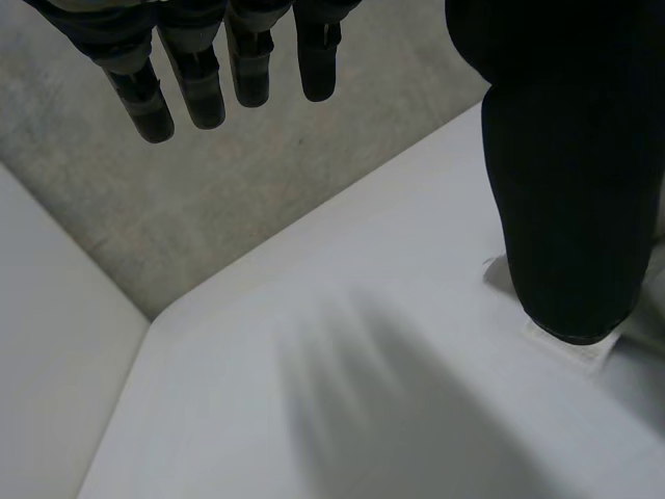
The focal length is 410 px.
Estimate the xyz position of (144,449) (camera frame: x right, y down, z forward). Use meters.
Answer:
(-0.158, 0.165, 0.338)

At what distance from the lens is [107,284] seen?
598 mm

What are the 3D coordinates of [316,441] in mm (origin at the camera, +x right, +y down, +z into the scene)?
(-10, 110, 236)

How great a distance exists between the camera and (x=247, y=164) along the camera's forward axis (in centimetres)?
61.6

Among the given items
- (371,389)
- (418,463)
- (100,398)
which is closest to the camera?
(418,463)

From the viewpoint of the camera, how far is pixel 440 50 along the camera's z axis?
62.3 cm

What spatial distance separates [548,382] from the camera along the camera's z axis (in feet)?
0.61

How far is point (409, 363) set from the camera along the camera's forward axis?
245 millimetres

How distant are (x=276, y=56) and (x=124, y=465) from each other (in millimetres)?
524

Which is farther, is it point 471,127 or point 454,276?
point 471,127

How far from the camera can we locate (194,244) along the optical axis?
0.64 meters

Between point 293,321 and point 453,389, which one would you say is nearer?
point 453,389

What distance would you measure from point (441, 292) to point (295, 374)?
12.2 centimetres

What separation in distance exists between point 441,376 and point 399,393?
0.03 m

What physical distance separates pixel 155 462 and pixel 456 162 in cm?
42.9

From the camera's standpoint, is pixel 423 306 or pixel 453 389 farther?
pixel 423 306

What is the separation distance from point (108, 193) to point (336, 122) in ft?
1.15

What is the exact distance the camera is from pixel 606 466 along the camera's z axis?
0.477ft

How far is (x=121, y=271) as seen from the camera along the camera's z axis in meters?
0.63

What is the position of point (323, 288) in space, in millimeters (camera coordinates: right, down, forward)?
(-9, 34, 395)

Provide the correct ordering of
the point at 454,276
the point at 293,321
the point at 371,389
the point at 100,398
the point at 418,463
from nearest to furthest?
1. the point at 418,463
2. the point at 371,389
3. the point at 454,276
4. the point at 293,321
5. the point at 100,398

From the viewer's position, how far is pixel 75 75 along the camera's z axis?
1.751ft

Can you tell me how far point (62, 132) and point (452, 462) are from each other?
2.031ft
